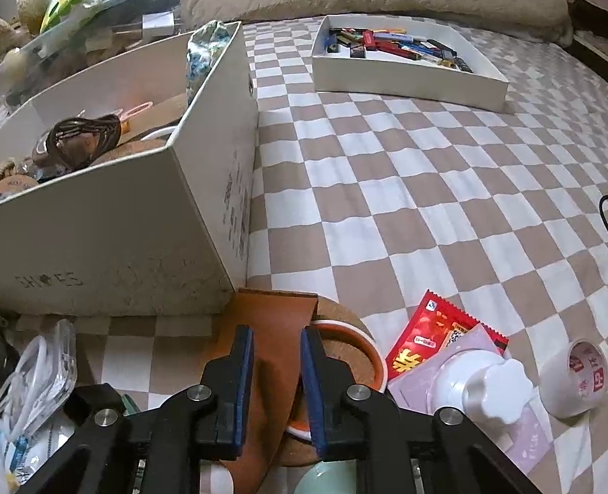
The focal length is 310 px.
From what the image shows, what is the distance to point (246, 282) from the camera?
0.190 m

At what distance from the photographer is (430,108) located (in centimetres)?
32.6

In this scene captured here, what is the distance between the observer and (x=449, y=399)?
0.119m

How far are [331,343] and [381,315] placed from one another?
0.036m

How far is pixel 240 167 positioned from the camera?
20.0cm

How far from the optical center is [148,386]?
0.149 metres

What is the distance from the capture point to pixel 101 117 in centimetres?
17.3

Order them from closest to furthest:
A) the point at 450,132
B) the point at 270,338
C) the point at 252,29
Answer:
the point at 270,338
the point at 450,132
the point at 252,29

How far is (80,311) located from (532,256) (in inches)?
13.14

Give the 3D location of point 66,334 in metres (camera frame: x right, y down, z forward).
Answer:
(-0.150, 0.055, 0.145)

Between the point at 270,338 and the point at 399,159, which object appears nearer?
the point at 270,338

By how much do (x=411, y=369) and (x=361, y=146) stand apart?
0.678 feet

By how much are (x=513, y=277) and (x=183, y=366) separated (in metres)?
0.223

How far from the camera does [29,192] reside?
3.47 inches

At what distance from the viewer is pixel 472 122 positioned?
30.6 cm

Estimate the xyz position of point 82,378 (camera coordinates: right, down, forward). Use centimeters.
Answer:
(-14.6, 8.8, 15.0)

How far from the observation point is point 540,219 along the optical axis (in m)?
0.207

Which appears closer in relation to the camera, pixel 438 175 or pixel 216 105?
pixel 216 105

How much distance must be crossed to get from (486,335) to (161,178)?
0.174 m

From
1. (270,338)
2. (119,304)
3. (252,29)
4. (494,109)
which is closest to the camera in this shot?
(270,338)

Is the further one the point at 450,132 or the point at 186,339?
the point at 450,132

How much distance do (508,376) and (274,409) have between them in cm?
10.3

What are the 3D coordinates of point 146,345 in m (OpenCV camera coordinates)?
(-0.098, 0.062, 0.166)
